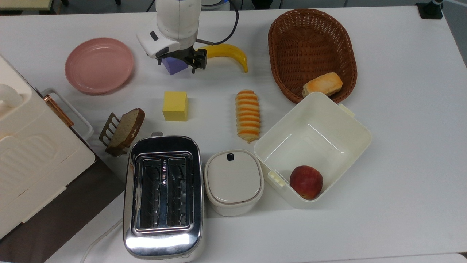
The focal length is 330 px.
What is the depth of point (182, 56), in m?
0.761
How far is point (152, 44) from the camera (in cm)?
67.3
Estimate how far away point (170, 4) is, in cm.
56.9
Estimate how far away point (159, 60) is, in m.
0.852
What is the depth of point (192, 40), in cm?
70.5
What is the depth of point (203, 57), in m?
0.794
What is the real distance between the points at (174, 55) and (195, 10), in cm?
17.5
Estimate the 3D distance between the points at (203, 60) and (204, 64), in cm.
1.7
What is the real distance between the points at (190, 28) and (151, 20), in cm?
9.1
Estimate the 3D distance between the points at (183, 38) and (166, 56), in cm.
15.4
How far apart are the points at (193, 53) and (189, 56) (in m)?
0.013
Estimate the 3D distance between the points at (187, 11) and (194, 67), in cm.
26.4
